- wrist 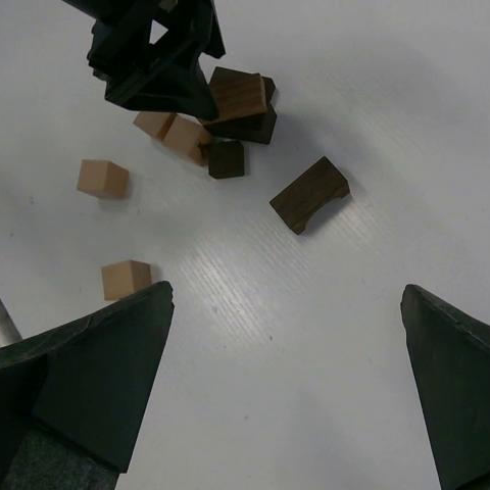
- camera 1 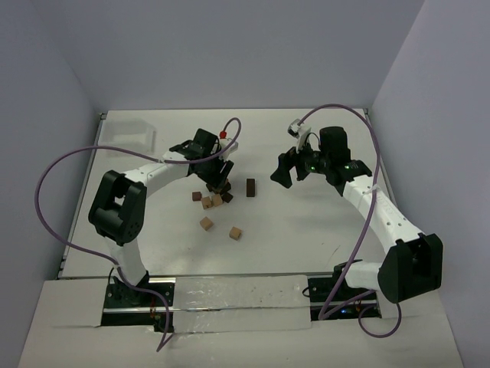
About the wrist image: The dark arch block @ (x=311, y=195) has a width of 31 millimeters.
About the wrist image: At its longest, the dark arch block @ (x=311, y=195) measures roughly 59 millimeters.
